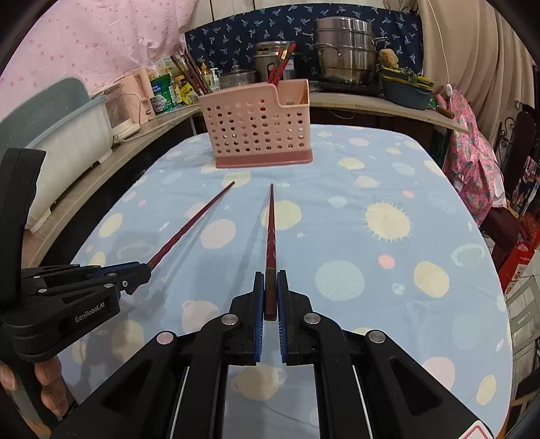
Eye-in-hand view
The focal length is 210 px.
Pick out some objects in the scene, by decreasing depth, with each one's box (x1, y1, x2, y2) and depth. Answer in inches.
steel pot with lid: [219, 64, 258, 89], 31.1 in
green container: [151, 74, 175, 113], 29.7 in
steel pot with lid: [254, 41, 300, 82], 29.1 in
green container: [382, 75, 433, 110], 22.0 in
pink plastic basket: [199, 79, 313, 168], 12.5 in

